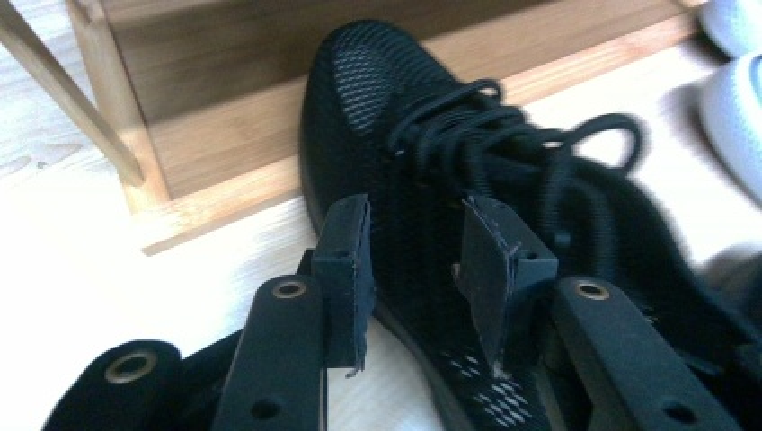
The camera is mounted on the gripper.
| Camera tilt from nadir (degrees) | 28 |
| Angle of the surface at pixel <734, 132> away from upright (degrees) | 7 |
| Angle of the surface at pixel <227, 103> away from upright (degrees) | 89 |
